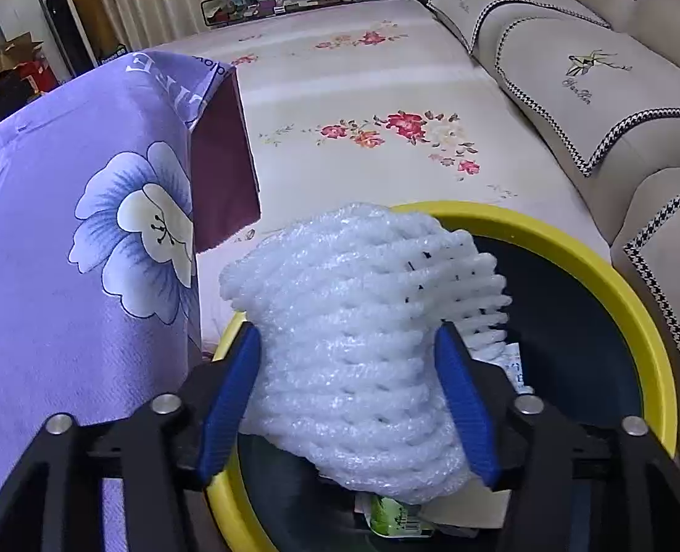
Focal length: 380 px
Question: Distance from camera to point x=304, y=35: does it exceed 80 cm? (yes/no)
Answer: yes

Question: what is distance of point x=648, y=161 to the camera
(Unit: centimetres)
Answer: Around 51.8 cm.

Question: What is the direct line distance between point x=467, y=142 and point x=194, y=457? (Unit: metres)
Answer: Close to 1.015 m.

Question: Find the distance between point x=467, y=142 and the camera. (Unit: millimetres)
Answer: About 928 mm.

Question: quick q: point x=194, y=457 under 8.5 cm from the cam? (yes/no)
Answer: yes

